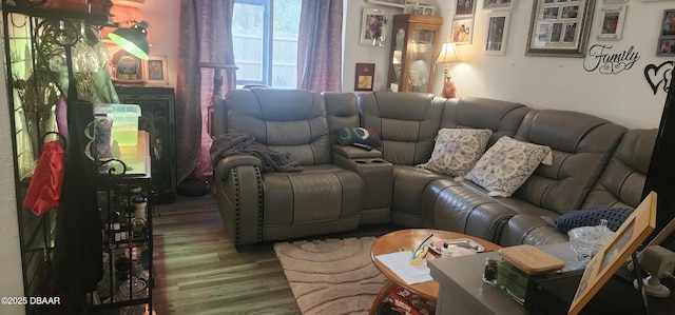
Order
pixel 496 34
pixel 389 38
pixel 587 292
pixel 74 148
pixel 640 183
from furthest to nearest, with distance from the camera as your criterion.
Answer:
pixel 389 38 → pixel 496 34 → pixel 640 183 → pixel 74 148 → pixel 587 292

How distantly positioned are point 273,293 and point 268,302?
97 millimetres

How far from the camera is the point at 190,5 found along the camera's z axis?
363cm

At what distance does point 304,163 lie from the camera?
3445mm

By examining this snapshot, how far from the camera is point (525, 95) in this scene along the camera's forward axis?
3.44 metres

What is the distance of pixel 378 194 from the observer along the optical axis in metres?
3.21

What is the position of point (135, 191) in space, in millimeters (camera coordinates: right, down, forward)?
(-916, 153, 1947)

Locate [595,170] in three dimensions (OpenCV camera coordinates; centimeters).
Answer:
(156, 8, 260)

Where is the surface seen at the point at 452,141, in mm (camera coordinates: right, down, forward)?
(925, -127, 3439)

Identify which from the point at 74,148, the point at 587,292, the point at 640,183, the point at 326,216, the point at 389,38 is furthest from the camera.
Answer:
the point at 389,38

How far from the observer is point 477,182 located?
310cm

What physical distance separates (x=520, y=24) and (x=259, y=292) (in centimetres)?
285

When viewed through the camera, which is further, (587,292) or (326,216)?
(326,216)

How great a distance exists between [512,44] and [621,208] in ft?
5.69

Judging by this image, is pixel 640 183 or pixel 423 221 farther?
pixel 423 221

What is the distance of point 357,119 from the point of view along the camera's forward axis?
3773 mm

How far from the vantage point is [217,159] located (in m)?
3.01

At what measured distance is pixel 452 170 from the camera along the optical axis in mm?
3352

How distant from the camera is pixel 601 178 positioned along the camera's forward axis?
102 inches

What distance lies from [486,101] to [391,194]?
3.66ft

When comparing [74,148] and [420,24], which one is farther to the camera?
[420,24]

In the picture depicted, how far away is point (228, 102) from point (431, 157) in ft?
5.55

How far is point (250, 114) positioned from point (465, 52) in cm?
210
